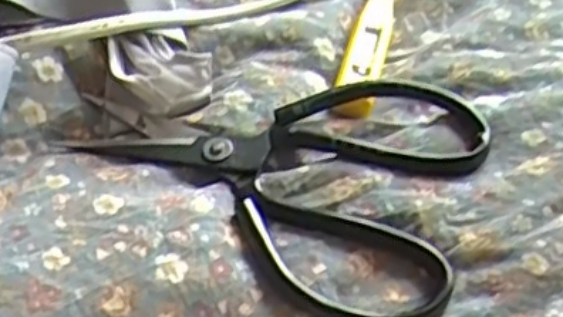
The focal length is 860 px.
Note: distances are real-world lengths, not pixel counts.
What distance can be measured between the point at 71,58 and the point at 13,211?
8.6 centimetres

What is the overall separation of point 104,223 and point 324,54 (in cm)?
14.0

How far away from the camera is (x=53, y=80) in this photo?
0.382 meters

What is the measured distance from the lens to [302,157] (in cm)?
36.7

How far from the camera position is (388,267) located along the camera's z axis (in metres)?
0.326

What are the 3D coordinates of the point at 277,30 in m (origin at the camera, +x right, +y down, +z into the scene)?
(-0.002, -0.061, 0.409)

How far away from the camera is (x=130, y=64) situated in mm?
377

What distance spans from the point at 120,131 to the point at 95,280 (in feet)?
0.276

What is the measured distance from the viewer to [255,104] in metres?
0.376

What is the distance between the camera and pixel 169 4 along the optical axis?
1.316ft

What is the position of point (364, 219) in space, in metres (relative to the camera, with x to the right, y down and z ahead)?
(0.033, 0.024, 0.336)

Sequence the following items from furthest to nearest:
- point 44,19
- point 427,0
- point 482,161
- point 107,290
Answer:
point 427,0 → point 44,19 → point 482,161 → point 107,290

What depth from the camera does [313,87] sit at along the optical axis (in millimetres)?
396

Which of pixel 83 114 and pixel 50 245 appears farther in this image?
pixel 83 114

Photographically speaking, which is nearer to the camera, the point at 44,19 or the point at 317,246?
the point at 317,246

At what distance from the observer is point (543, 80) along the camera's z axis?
38.0 centimetres

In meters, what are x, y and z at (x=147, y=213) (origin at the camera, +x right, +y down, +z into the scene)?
(-0.052, 0.021, 0.332)

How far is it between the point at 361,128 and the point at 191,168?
0.253ft

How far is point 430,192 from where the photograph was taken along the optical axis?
342 mm

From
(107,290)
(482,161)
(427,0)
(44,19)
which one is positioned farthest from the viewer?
(427,0)

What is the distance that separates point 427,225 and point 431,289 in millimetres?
27

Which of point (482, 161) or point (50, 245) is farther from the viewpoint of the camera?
point (482, 161)

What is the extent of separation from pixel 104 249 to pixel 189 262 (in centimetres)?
3.2
